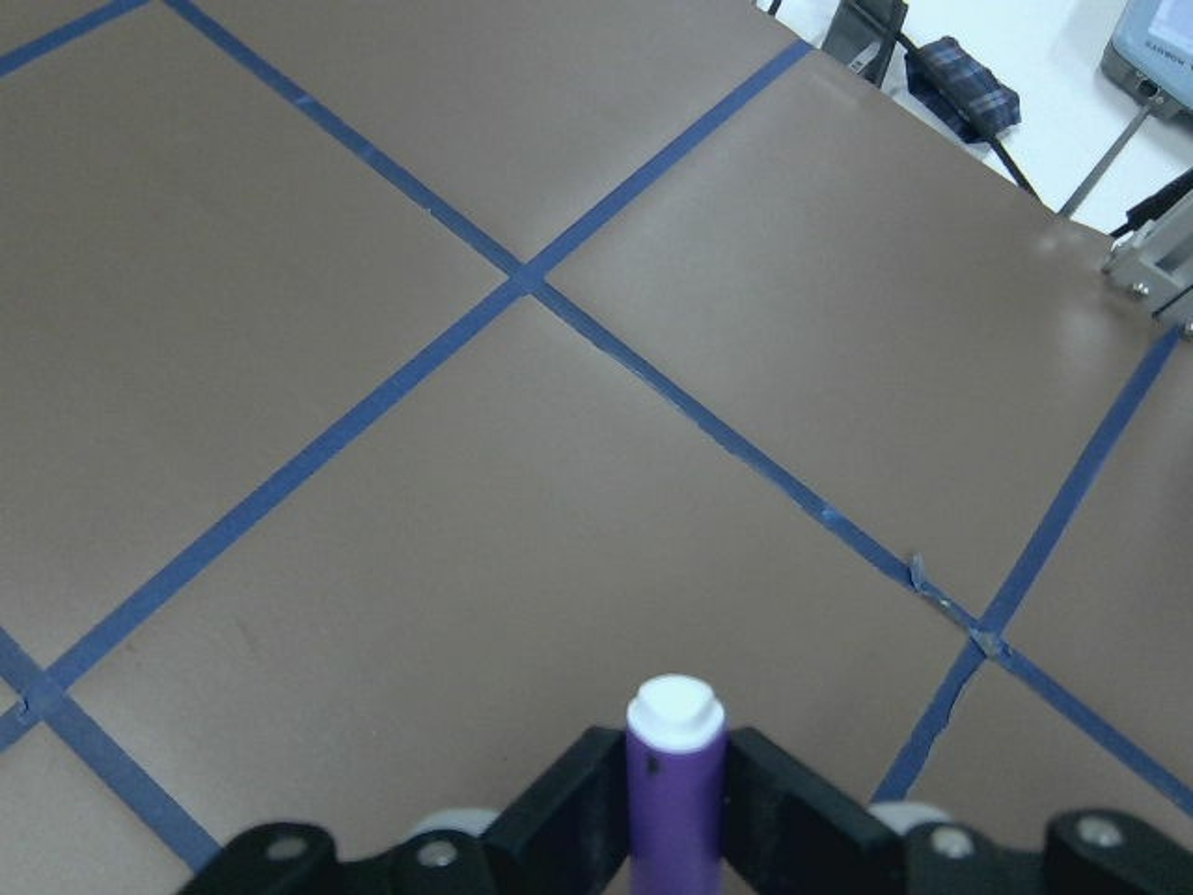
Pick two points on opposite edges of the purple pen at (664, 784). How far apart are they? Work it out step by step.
Real size ≈ 1.4 cm
Endpoints: (629, 784), (722, 784)
Size in the image = 722 - 629 = 93 px
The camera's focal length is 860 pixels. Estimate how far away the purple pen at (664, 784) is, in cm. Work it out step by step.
Distance = focal length * real size / size in the image = 860 * 1.4 / 93 = 12.9 cm
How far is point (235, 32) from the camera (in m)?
0.417
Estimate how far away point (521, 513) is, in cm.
33.8
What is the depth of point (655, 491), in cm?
35.2
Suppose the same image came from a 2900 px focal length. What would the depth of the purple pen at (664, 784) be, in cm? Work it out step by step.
Distance = focal length * real size / size in the image = 2900 * 1.4 / 93 = 43.7 cm
